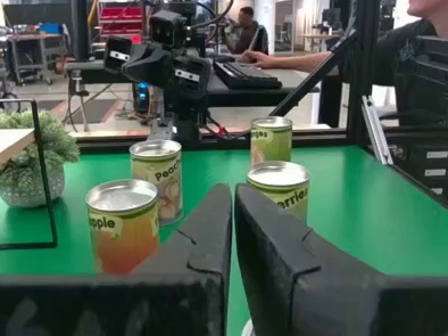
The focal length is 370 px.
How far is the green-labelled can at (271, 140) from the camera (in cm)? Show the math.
True size ≈ 6.3 cm
Opposite edges: (251, 140), (291, 140)
Apparent size = 291 - 251 = 40 px
Distance from the camera = focal length * true size / apparent size = 370 * 6.3 / 40 = 58.3 cm
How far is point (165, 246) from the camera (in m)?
0.068
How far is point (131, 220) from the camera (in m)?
0.324
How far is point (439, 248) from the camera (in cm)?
42.9
